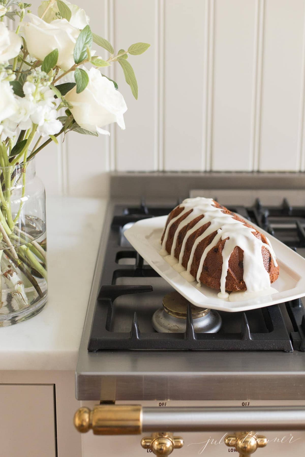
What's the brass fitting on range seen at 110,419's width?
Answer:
Approximately 1.5 inches.
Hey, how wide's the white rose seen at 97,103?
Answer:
Approximately 3.4 inches.
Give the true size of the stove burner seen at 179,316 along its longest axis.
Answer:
Approximately 4.0 inches.
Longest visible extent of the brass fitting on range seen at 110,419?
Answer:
Approximately 3.4 inches.
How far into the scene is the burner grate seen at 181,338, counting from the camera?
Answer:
Approximately 40.7 inches.
